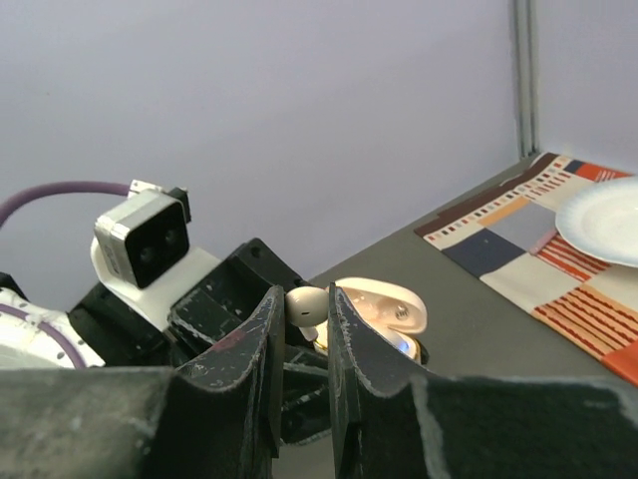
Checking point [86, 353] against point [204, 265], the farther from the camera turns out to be point [86, 353].
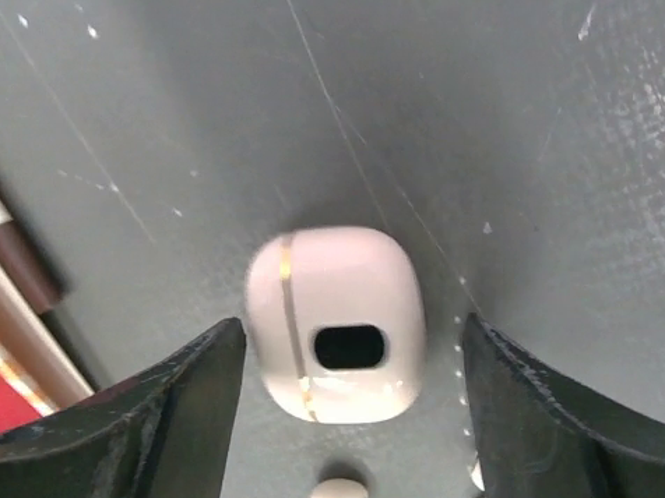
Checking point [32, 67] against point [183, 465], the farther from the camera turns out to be point [32, 67].
